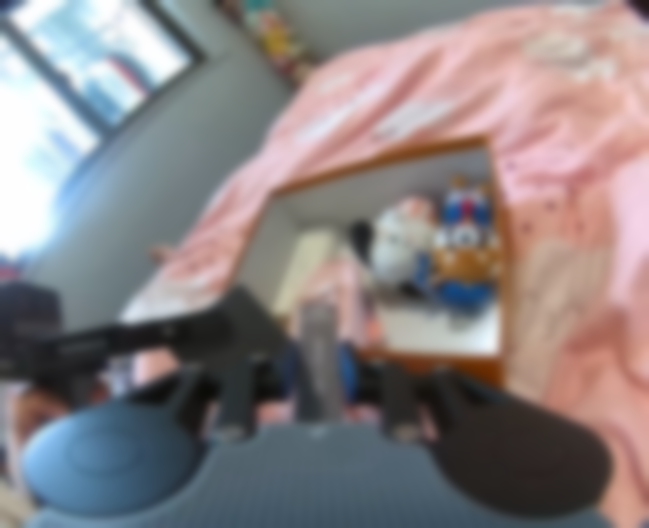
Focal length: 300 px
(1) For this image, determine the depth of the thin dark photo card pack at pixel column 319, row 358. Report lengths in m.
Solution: 0.125
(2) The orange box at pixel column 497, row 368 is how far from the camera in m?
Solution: 0.157
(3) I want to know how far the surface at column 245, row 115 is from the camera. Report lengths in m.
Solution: 1.694
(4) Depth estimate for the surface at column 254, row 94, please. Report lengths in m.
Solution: 1.730
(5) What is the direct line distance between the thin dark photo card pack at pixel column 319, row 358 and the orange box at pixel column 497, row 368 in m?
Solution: 0.116
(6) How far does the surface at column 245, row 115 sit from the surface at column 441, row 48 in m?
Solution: 1.569
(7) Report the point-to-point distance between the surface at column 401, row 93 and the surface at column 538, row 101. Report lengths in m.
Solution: 0.249
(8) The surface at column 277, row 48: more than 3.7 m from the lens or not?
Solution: no
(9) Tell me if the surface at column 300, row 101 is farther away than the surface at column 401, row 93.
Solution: yes
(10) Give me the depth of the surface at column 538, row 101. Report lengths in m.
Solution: 0.291
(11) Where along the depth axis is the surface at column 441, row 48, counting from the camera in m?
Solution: 0.409
